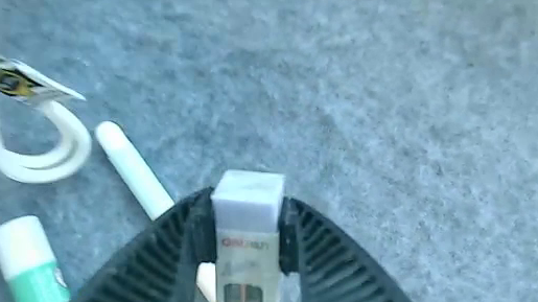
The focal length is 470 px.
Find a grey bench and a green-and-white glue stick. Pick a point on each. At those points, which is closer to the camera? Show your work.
Grey bench: at (427, 53), depth ~ 22.7 cm
Green-and-white glue stick: at (26, 273), depth ~ 18.7 cm
Comparison: 18.7 < 22.7
Closer: green-and-white glue stick
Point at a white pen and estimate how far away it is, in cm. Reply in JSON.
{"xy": [136, 173], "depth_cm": 20.5}
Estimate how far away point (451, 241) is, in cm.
20.6
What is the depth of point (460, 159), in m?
0.215
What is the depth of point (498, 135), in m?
0.218
